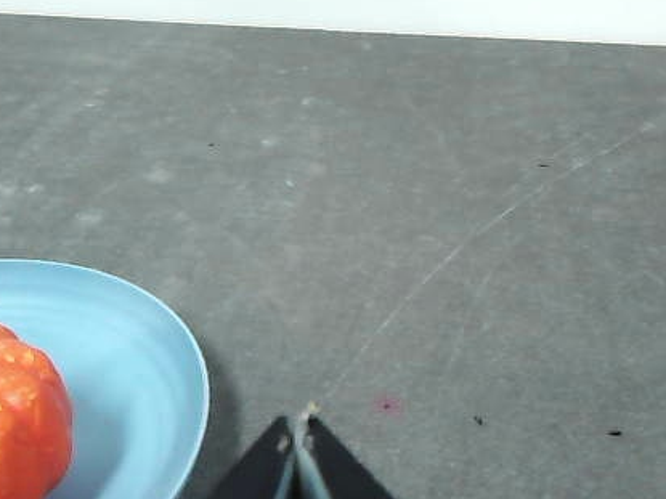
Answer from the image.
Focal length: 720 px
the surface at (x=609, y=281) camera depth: 38.0 cm
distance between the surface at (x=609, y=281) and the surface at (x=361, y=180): 16.4 cm
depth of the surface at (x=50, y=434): 22.8 cm
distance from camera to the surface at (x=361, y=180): 47.0 cm
